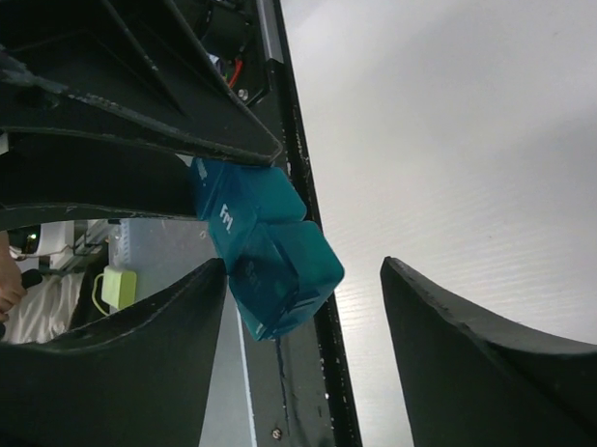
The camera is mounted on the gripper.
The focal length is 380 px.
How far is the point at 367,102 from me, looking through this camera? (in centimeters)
35.2
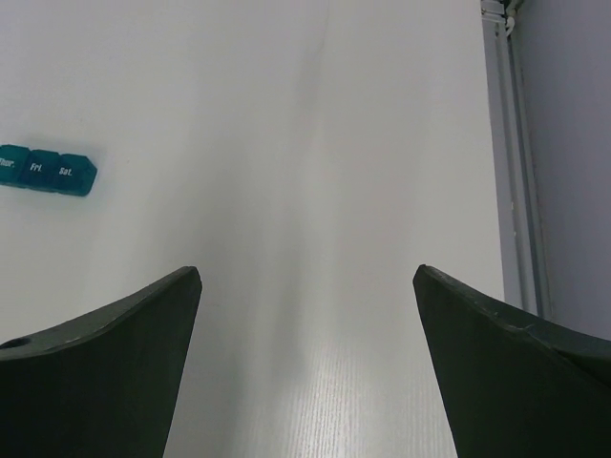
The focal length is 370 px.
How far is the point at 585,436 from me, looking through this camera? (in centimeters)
6.2
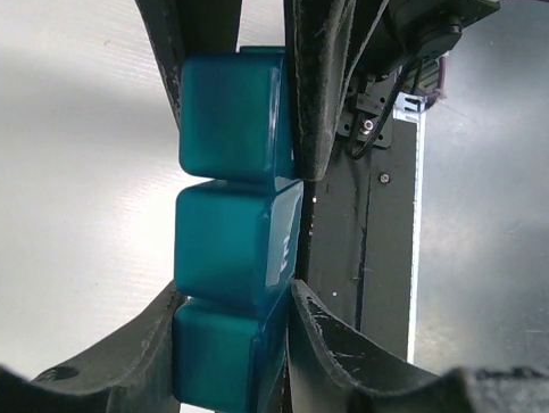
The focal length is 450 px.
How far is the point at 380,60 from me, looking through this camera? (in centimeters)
43.5
